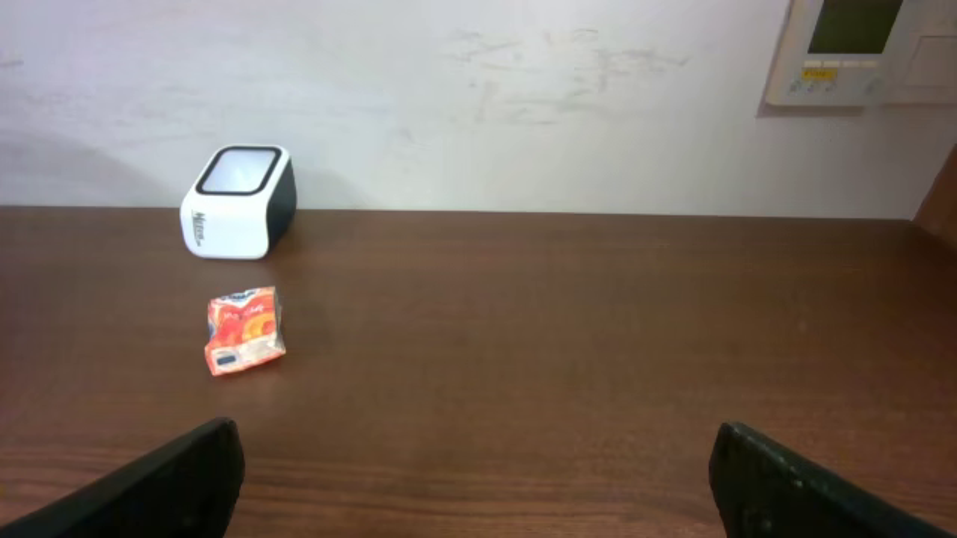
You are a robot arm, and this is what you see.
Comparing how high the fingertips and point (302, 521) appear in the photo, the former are higher.
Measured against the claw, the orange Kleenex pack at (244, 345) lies left.
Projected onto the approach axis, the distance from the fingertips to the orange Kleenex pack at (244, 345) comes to 22.2 centimetres.
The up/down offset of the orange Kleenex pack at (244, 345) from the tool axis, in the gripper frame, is 12.6 centimetres down.
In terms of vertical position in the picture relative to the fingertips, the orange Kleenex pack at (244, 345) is further up.
